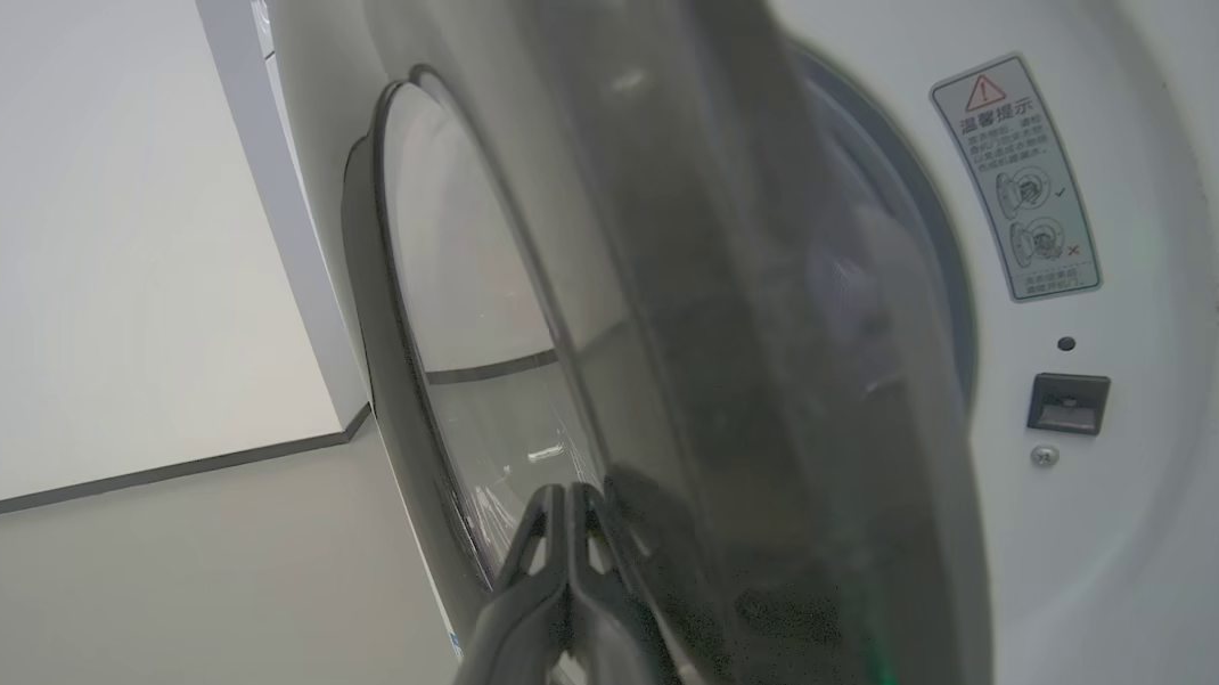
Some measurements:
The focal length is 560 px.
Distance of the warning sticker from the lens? Approx. 169 millimeters
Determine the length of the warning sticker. Approx. 78 millimeters
